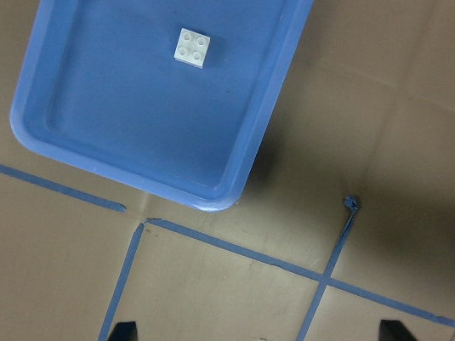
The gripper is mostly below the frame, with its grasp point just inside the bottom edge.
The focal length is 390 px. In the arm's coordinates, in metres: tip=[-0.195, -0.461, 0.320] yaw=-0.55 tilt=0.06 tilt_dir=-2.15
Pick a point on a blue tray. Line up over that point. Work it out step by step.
Blue tray: pixel (106, 105)
Where the gripper would land: (240, 193)
Gap right in the picture ≈ -0.156 m
Gap up in the picture ≈ 0.100 m
Picture right, in the arm's axes = (cos(yaw), sin(yaw)) = (cos(-0.55), sin(-0.55)) = (0.853, -0.523)
Picture up, in the arm's axes = (-sin(yaw), cos(yaw)) = (0.523, 0.853)
Move = gap right × picture right + gap up × picture up = -0.156 × (0.853, -0.523) + 0.100 × (0.523, 0.853) = (-0.081, 0.167) m
New position = tip + move = (-0.195, -0.461) + (-0.081, 0.167) = (-0.276, -0.294) m
Distance to move = √((-0.081)² + 0.167²) = 0.186 m
Lined up before the move (within 0.02 m)? 0.186 ≥ 0.02, so no
